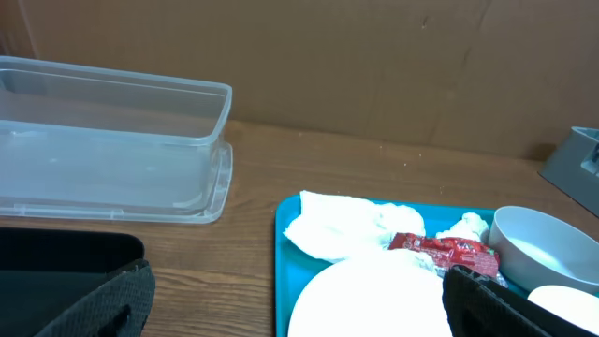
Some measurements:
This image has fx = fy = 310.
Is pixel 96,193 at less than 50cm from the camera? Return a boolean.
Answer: True
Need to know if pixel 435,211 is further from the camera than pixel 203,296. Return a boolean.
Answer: True
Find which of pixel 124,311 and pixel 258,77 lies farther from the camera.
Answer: pixel 258,77
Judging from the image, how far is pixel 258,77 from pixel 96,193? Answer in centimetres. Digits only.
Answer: 34.1
